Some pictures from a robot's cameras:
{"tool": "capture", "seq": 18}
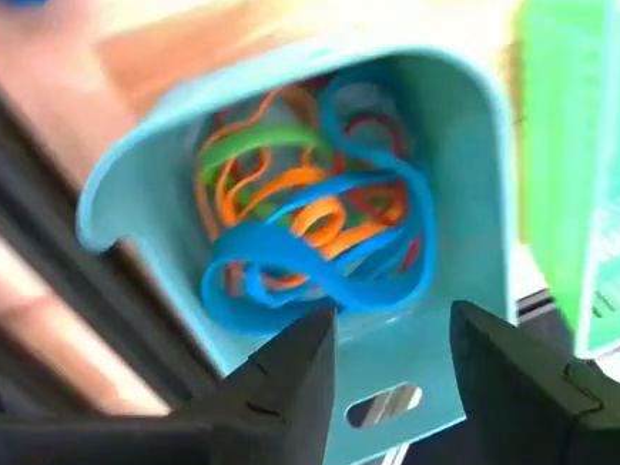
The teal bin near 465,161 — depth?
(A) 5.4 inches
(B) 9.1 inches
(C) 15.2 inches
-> A
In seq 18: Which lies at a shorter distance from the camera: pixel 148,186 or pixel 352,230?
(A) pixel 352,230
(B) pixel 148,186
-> B
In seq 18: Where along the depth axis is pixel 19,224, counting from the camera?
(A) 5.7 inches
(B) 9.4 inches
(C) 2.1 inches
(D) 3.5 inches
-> A
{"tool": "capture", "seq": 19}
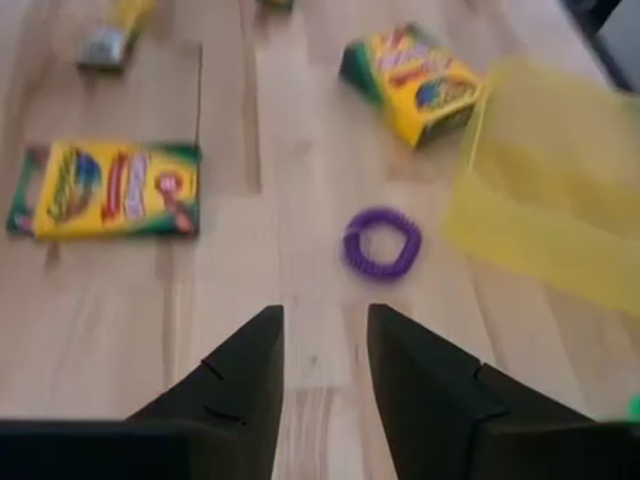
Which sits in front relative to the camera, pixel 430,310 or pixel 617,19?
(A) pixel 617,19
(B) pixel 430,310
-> B
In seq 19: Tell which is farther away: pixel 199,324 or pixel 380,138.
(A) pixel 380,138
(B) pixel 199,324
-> A
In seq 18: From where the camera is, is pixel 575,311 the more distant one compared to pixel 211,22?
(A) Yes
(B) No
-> A
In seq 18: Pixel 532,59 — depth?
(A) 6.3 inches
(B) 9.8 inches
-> A
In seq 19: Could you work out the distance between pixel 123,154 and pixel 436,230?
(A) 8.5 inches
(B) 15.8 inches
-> A
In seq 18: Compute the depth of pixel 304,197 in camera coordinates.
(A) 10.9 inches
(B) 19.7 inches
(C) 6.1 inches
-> C
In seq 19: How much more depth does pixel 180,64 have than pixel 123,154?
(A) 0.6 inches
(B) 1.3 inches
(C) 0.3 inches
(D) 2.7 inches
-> D
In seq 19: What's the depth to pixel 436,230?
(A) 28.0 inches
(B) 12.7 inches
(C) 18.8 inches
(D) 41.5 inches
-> B
